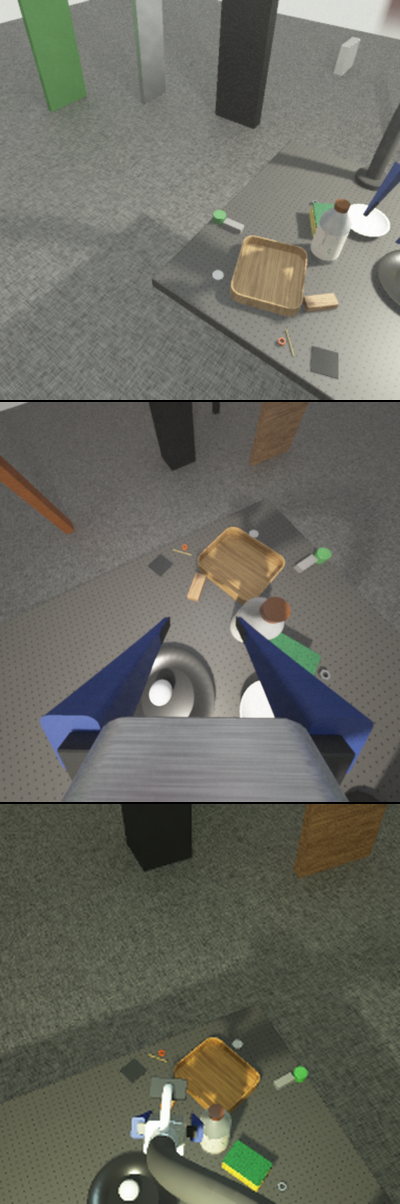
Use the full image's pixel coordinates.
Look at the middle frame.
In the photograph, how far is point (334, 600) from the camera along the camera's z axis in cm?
32.3

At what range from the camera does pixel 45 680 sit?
0.303m

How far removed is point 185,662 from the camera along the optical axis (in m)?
0.289

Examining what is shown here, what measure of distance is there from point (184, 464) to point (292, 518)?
132.5 centimetres

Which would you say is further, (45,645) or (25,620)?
(25,620)

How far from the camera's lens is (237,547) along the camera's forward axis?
1.228 ft

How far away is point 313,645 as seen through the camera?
0.974 feet

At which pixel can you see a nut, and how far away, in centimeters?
(326, 674), 27.6 centimeters

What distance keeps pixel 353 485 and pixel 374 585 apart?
1.087m

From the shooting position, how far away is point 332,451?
1597mm

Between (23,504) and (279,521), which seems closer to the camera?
(279,521)

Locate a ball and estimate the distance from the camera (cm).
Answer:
(161, 692), 24.7 cm

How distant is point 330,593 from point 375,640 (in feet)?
0.390

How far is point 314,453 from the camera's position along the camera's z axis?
160.1 cm

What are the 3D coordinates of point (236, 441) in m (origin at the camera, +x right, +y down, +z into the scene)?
(0.441, -1.933, 1.742)

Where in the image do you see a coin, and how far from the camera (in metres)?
[254,533], 0.386 metres

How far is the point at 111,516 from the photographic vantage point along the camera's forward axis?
58.07 inches

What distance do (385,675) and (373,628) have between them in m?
0.087

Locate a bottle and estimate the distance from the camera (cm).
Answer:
(268, 613), 16.3 cm

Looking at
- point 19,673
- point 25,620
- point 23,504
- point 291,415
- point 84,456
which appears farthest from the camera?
point 84,456

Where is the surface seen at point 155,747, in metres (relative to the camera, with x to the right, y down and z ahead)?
(-0.010, 0.035, 0.035)

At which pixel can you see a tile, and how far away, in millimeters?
(160, 565), 371 millimeters

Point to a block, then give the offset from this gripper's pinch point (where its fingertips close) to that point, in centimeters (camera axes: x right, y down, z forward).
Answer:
(197, 587), offset (-1.0, -5.5, 16.7)
